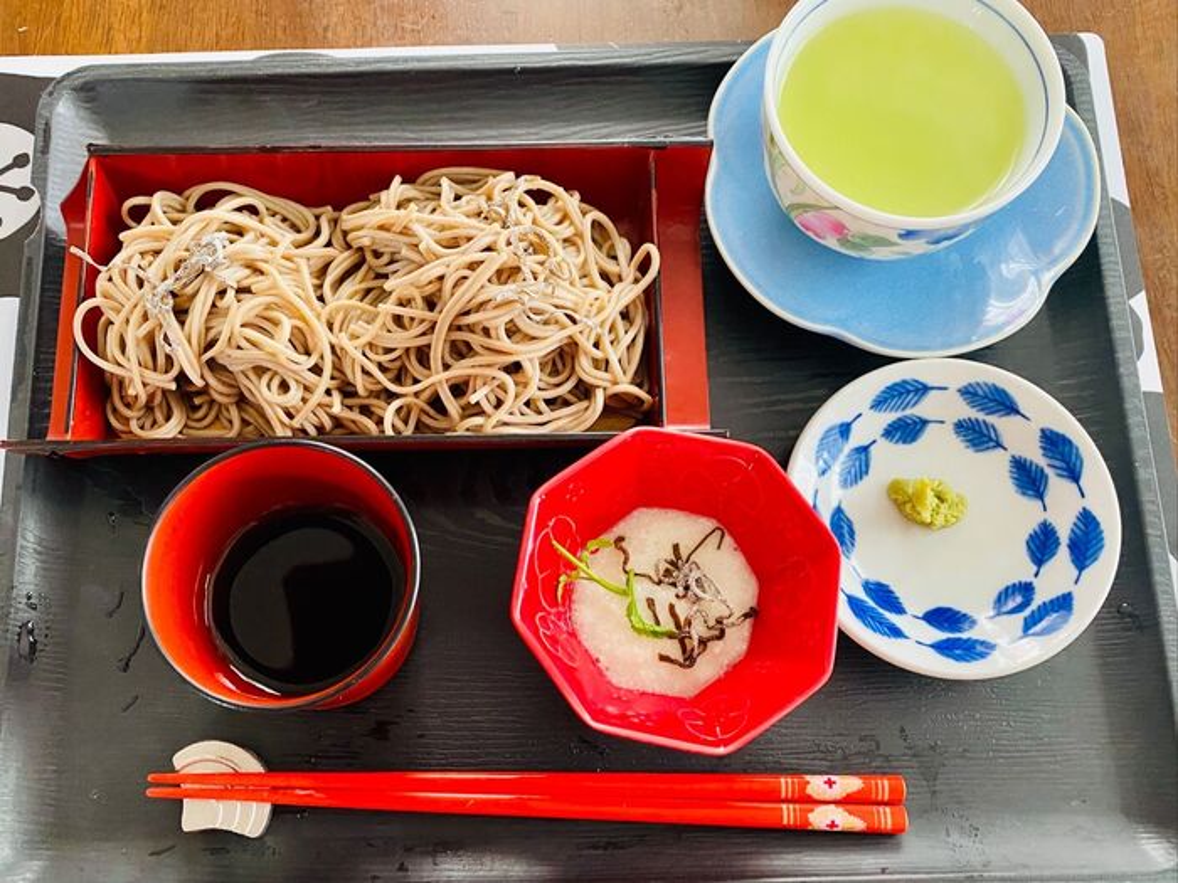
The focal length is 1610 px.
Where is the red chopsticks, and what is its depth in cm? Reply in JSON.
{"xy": [578, 793], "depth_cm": 47.6}
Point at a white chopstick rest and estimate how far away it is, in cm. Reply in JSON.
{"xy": [221, 809], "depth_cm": 47.6}
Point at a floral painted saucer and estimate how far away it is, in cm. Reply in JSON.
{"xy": [907, 286], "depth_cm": 52.2}
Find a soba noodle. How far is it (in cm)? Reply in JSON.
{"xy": [372, 310], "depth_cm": 51.6}
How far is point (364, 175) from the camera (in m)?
0.519
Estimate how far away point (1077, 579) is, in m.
0.497
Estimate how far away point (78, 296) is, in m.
0.505
